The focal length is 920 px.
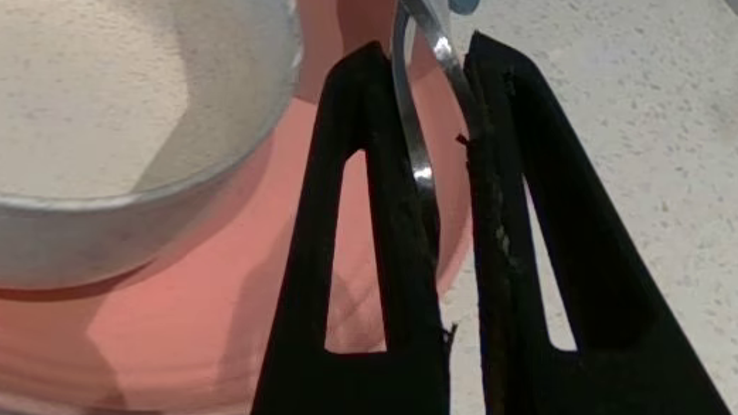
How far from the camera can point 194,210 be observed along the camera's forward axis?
0.21 metres

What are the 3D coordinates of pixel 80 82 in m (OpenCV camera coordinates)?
(-0.080, -0.034, 0.250)

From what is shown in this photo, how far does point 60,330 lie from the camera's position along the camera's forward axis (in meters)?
0.21

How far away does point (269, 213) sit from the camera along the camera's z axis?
25.2 cm

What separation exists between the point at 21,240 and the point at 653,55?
28.2 cm

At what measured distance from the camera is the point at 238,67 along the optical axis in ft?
0.81

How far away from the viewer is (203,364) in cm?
22.1

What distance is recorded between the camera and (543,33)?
1.168 ft

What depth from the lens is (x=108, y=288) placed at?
22.4 centimetres

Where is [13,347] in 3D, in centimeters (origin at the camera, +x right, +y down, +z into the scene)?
(-7.9, 3.0, 20.6)

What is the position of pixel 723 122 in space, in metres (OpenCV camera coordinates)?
(0.143, -0.035, 0.374)

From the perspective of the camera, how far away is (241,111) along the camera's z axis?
24.1cm

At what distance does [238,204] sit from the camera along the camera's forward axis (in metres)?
0.25
